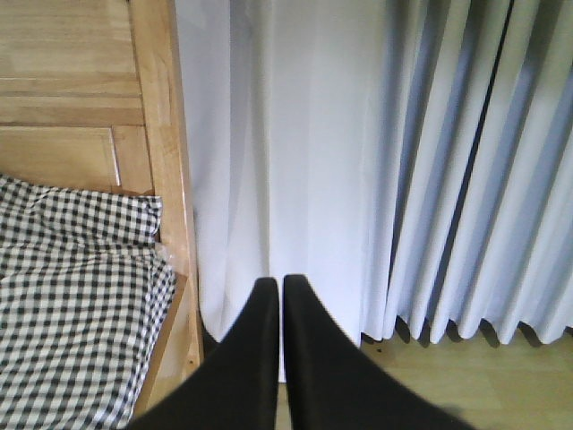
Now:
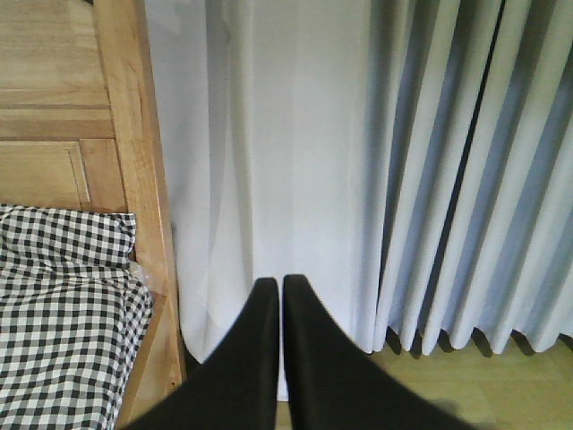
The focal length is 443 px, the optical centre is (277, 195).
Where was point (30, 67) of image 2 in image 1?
[69, 58]
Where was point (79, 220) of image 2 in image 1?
[109, 202]
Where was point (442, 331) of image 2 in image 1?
[450, 321]
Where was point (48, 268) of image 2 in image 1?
[81, 244]
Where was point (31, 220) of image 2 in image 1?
[66, 201]
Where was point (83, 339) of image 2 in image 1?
[115, 307]
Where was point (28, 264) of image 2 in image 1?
[63, 240]
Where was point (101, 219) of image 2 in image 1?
[130, 201]
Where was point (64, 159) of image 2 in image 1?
[97, 145]
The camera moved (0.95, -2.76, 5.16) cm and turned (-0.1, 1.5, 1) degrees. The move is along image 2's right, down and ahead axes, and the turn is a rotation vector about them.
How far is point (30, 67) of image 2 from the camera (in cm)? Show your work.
In image 1: (69, 58)
Lens distortion: small
Corrected for the turn = (69, 58) rotated by (0.1, -1.5, -1) degrees = (52, 59)
Disparity in x = 52 - 30 = 22 px
Pixels from centre = 52 - 277 = -225 px
Depth = (focal length * move right - pixels from centre * move ahead) / disparity = (443 * 0.95 - (-225) * 5.16) / 22 = (420.85 - (-1161)) / 22 = 1581.85 / 22 = 71.9 cm
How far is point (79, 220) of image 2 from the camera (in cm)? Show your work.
In image 1: (109, 202)
Lens distortion: small
Corrected for the turn = (109, 202) rotated by (0.1, -1.5, -1) degrees = (96, 204)
Disparity in x = 96 - 79 = 17 px
Pixels from centre = 96 - 277 = -181 px
Depth = (focal length * move right - pixels from centre * move ahead) / disparity = (443 * 0.95 - (-181) * 5.16) / 17 = (420.85 - (-933.96)) / 17 = 1354.81 / 17 = 79.7 cm
